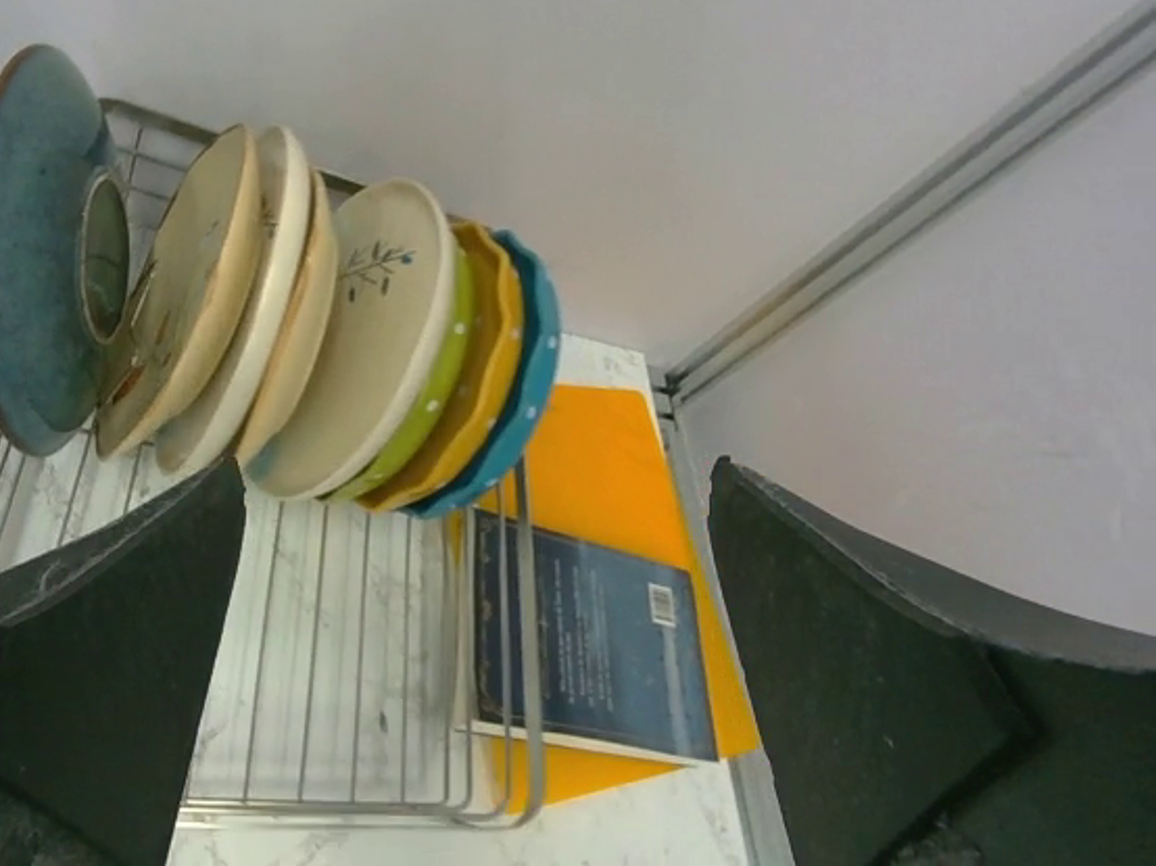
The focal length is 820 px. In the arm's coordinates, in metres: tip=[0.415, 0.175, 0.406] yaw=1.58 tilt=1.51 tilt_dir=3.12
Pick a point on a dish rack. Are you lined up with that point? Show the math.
Dish rack: pixel (332, 725)
Spot straight below the gripper: (149, 802)
Error right in the image ≈ 0.095 m
Error up in the image ≈ 0.048 m
Image right, in the arm's axes = (cos(yaw), sin(yaw)) = (cos(1.58), sin(1.58)) = (-0.009, 1.000)
Image up, in the arm's axes = (-sin(yaw), cos(yaw)) = (-1.000, -0.009)
Move = error right × image right + error up × image up = 0.095 × (-0.009, 1.000) + 0.048 × (-1.000, -0.009) = (-0.049, 0.095) m
Goal = tip + move = (0.415, 0.175) + (-0.049, 0.095) = (0.366, 0.270) m
Length of the move = √((-0.049)² + 0.095²) = 0.107 m
Lined up (within 0.02 m)? 0.107 ≥ 0.02, so no
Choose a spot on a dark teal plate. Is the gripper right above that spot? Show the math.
Dark teal plate: pixel (44, 213)
Spot straight below the gripper: (149, 802)
Error right in the image ≈ -0.121 m
Error up in the image ≈ 0.205 m
Image right, in the arm's axes = (cos(yaw), sin(yaw)) = (cos(1.58), sin(1.58)) = (-0.009, 1.000)
Image up, in the arm's axes = (-sin(yaw), cos(yaw)) = (-1.000, -0.009)
Move = error right × image right + error up × image up = -0.121 × (-0.009, 1.000) + 0.205 × (-1.000, -0.009) = (-0.204, -0.123) m
Goal = tip + move = (0.415, 0.175) + (-0.204, -0.123) = (0.211, 0.052) m
Length of the move = √((-0.204)² + (-0.123)²) = 0.238 m
Lined up (within 0.02 m)? 0.238 ≥ 0.02, so no
